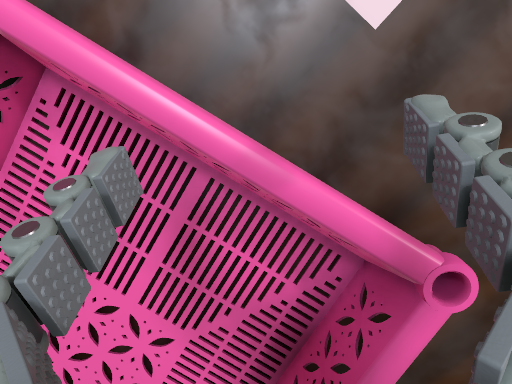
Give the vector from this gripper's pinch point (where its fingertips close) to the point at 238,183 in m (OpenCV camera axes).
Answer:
(-0.014, 0.008, 0.108)

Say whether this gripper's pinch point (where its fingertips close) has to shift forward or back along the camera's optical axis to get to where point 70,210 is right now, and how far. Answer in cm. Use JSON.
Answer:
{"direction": "back", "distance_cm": 3.0}

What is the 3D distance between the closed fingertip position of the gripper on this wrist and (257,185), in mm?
54

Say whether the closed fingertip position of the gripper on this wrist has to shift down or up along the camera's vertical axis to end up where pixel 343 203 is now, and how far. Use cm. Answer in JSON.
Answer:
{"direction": "down", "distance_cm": 2.0}

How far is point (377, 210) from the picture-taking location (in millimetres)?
259

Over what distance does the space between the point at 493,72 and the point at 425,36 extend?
0.046m

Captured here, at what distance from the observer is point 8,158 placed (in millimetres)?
267

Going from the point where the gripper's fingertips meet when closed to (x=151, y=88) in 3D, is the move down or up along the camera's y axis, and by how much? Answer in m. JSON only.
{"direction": "up", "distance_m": 0.038}

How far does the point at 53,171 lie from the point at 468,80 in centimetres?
27.3

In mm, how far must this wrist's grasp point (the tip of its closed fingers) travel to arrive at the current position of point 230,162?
53

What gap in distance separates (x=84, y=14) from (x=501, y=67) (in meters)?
0.259

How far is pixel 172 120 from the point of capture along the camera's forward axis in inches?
7.78

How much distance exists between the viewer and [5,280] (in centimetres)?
9.6

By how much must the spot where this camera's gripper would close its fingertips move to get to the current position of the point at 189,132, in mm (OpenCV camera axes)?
(-36, -16, 49)

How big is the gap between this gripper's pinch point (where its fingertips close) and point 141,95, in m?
0.084

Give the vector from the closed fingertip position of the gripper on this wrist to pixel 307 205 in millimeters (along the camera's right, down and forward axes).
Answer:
(24, 21, 52)

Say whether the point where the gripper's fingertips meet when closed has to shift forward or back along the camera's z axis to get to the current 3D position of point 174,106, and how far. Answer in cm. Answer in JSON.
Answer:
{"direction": "forward", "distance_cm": 4.7}

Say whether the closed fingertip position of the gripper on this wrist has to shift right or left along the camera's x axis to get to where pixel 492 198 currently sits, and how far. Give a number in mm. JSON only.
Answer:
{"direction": "right", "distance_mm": 50}

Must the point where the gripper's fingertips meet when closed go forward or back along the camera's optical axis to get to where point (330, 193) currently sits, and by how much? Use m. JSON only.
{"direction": "forward", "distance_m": 0.051}

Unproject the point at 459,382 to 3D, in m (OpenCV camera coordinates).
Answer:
(0.145, 0.136, 0.280)
